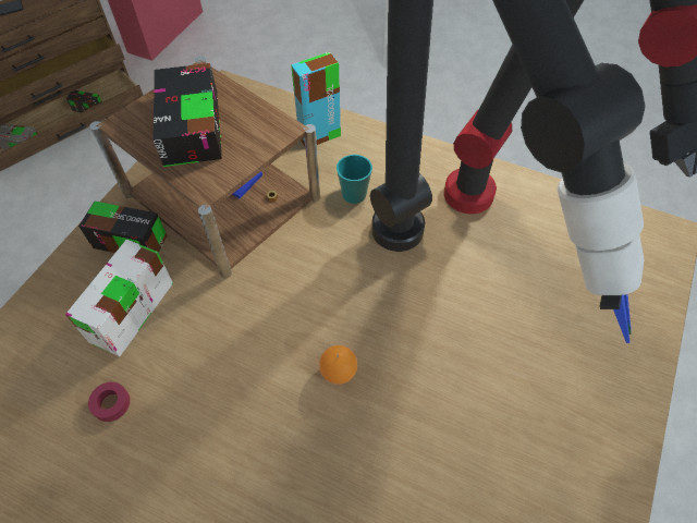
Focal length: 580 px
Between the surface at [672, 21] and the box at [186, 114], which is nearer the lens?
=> The surface at [672, 21]
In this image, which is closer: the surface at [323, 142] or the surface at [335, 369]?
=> The surface at [335, 369]
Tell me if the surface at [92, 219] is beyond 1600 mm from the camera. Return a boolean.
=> False
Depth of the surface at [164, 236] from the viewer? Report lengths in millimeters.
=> 1113 mm
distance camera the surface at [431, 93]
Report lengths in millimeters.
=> 2764 mm
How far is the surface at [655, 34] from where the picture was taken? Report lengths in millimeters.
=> 730 mm
